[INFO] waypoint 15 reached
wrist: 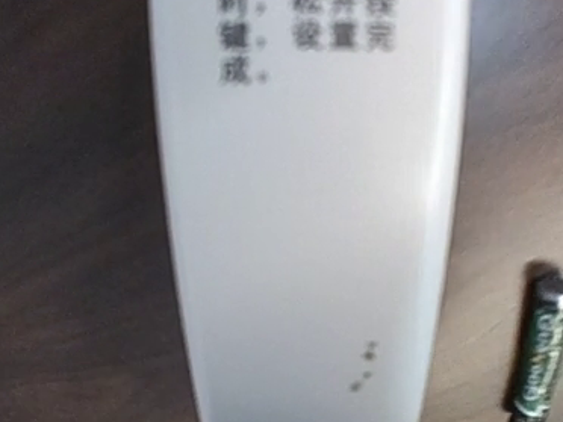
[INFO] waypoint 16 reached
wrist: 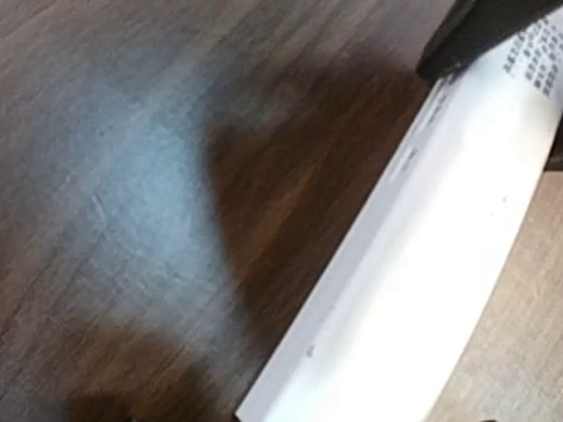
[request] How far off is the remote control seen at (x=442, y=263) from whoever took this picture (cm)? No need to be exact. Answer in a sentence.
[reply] Looking through the camera, the remote control seen at (x=442, y=263) is about 10 cm away.
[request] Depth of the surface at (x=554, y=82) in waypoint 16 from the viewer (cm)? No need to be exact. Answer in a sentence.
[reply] The camera is separated from the surface at (x=554, y=82) in waypoint 16 by 12 cm.
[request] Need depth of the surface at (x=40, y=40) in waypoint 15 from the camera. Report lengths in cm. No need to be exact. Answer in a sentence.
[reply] The surface at (x=40, y=40) in waypoint 15 is at a depth of 11 cm.
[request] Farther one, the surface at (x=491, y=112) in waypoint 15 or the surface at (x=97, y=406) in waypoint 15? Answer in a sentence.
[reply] Seen from the camera, of the surface at (x=491, y=112) in waypoint 15 and the surface at (x=97, y=406) in waypoint 15 the further one is the surface at (x=97, y=406) in waypoint 15.
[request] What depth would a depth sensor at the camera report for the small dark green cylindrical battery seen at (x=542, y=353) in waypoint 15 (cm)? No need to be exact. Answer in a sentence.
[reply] Looking through the camera, the small dark green cylindrical battery seen at (x=542, y=353) in waypoint 15 is about 11 cm away.
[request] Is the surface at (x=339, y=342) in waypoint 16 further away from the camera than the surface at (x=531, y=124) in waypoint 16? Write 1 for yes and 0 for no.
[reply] 0
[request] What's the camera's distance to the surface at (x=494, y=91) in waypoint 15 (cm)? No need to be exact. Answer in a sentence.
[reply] The camera sees the surface at (x=494, y=91) in waypoint 15 at a depth of 10 cm.
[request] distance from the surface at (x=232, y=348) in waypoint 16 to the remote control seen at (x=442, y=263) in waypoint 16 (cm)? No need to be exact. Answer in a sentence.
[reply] The Euclidean distance from the surface at (x=232, y=348) in waypoint 16 to the remote control seen at (x=442, y=263) in waypoint 16 measures 5 cm.
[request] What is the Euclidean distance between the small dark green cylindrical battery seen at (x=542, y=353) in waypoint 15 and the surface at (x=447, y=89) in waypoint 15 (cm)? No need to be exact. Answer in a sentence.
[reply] The distance from the small dark green cylindrical battery seen at (x=542, y=353) in waypoint 15 to the surface at (x=447, y=89) in waypoint 15 is 9 cm.
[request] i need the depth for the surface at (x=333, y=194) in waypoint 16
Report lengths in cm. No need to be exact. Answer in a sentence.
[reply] The range from the camera to the surface at (x=333, y=194) in waypoint 16 is 12 cm.
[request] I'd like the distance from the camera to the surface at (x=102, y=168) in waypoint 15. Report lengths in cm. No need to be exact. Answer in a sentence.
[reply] The distance from the camera to the surface at (x=102, y=168) in waypoint 15 is 12 cm.
